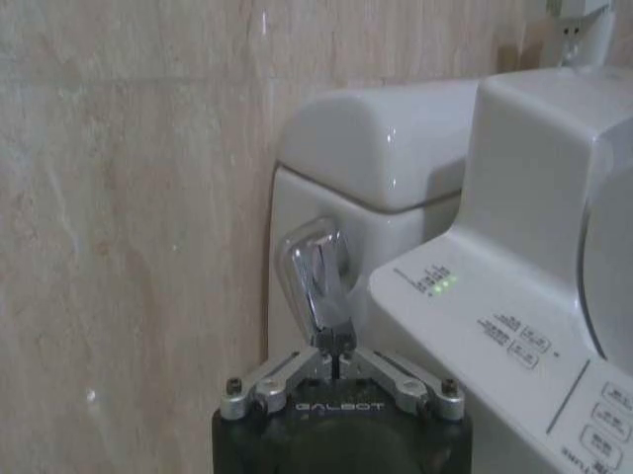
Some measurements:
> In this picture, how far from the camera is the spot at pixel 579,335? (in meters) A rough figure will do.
0.16 meters
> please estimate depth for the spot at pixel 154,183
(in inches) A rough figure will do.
12 inches
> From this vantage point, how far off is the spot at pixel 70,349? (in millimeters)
281 millimeters
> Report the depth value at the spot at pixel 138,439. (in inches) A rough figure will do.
14 inches
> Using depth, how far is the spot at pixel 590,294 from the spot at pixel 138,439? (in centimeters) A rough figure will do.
41 centimeters
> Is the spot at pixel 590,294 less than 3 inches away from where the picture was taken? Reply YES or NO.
NO
